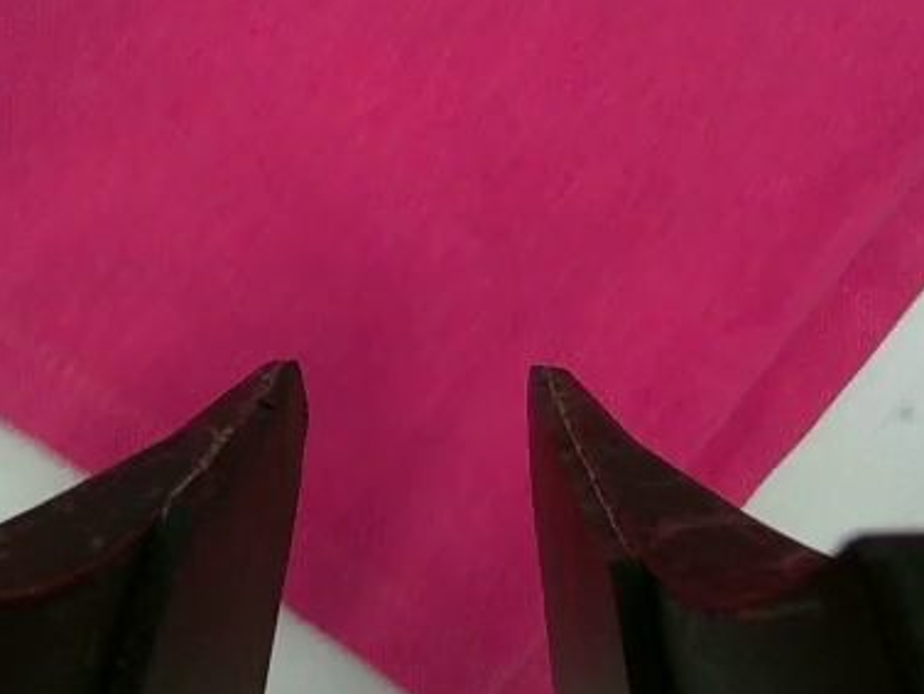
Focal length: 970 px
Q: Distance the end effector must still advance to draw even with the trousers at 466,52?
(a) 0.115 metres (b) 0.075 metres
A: b
